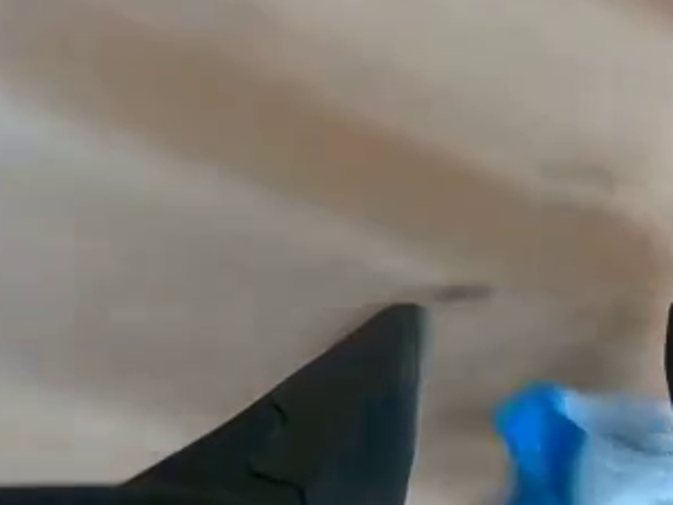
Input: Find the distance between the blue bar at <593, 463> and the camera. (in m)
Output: 0.123 meters
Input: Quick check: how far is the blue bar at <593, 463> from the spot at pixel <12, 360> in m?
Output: 0.092 meters
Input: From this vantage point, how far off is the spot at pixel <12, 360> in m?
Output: 0.115 meters
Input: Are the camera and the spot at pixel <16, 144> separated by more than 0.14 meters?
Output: no
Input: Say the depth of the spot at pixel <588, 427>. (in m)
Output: 0.119 meters
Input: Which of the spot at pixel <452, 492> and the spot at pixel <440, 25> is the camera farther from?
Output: the spot at pixel <452, 492>
